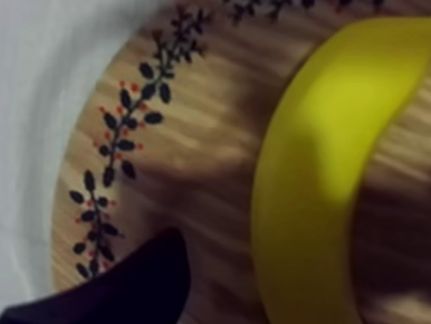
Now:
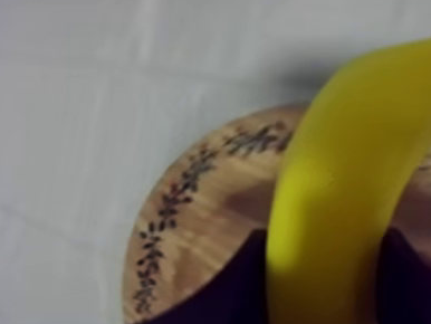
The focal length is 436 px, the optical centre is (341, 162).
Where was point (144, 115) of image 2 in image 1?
out of view
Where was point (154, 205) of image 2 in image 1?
[88, 134]
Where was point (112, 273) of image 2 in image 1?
[37, 264]
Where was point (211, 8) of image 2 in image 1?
out of view
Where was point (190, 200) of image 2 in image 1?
[158, 119]
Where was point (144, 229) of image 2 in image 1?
[77, 186]
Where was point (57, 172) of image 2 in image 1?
out of view
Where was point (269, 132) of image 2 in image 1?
out of view
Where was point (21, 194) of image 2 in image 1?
out of view
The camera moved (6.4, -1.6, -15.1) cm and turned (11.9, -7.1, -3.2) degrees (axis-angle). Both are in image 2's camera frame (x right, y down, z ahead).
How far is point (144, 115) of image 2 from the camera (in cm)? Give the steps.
In image 1: out of view, so can't triangulate
Depth ≈ 33.5 cm
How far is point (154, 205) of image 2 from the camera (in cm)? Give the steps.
In image 1: (88, 134)
Lens distortion: too large to triangulate
Depth ≈ 31.3 cm
